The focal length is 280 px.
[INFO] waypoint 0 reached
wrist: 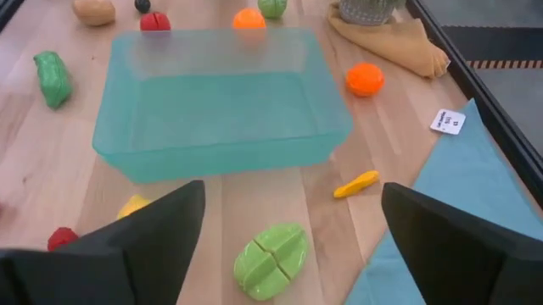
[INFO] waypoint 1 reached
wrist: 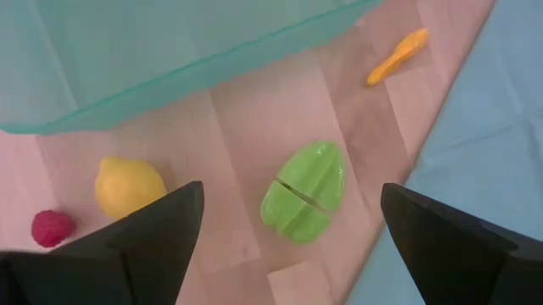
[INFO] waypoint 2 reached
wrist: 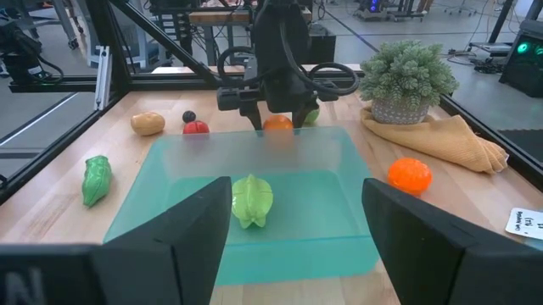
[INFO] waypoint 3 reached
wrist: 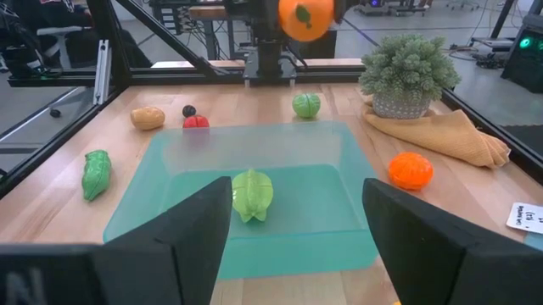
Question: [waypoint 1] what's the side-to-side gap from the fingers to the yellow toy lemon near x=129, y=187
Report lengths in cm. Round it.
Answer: 10 cm to the left.

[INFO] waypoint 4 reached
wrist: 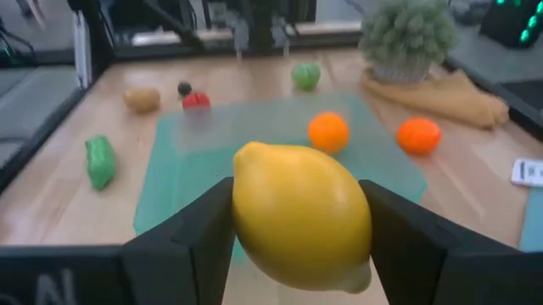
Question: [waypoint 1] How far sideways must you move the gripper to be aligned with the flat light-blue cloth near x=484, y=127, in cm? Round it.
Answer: Roughly 17 cm to the right.

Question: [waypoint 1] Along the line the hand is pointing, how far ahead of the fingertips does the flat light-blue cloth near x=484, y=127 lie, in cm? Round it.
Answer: Around 13 cm to go.

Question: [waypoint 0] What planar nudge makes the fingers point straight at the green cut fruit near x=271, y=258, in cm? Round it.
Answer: 1 cm to the left and 11 cm down should do it.

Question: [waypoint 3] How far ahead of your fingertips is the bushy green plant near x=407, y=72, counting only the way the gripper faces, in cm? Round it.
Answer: I'd say 33 cm.

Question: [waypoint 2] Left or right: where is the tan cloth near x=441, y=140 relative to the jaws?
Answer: That's right.

